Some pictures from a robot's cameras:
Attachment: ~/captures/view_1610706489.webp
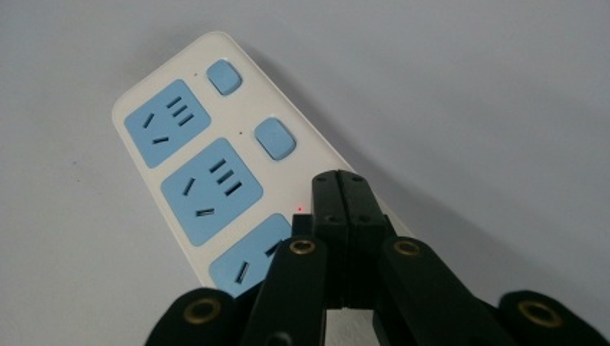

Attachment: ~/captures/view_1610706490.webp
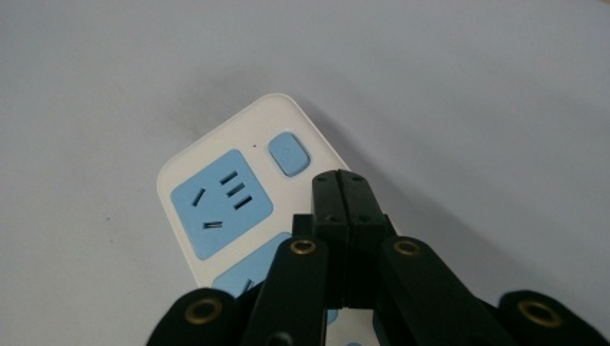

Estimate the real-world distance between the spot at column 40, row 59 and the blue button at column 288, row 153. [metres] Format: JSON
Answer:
{"estimate_m": 0.229}
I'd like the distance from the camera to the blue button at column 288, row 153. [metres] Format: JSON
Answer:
{"estimate_m": 0.123}
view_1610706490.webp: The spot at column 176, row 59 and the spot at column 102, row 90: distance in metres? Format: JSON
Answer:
{"estimate_m": 0.053}
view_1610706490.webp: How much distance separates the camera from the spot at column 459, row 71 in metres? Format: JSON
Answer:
{"estimate_m": 0.153}
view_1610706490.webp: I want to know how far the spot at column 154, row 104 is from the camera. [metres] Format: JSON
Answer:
{"estimate_m": 0.188}
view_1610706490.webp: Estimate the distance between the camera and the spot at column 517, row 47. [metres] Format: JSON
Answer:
{"estimate_m": 0.151}
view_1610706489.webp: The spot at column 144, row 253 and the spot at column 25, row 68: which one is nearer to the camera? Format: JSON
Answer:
{"estimate": "spot at column 144, row 253"}
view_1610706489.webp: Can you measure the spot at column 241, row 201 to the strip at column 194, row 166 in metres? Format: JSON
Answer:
{"estimate_m": 0.027}
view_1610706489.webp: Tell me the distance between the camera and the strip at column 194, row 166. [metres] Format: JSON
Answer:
{"estimate_m": 0.129}
